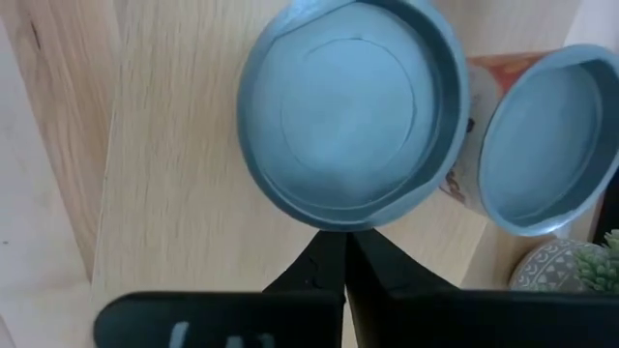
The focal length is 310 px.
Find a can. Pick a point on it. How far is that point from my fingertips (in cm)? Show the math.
Where the fingertips would meet: at (342, 228), depth ~ 10.9 cm
Can: at (534, 169), depth ~ 11.6 cm
Ahead = object depth - fingertip depth = 11.6 - 10.9 = 0.7 cm
Right of the fingertips ~ 7.2 cm
Down from the fingertips ~ -2.0 cm
Straight-line distance = sqrt(ahead**2 + right**2 + down**2) = sqrt(0.7**2 + 7.2**2 + (-2.0)**2) = 7.5 cm
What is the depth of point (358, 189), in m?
0.097
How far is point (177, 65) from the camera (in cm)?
11.5
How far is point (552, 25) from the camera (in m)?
0.159
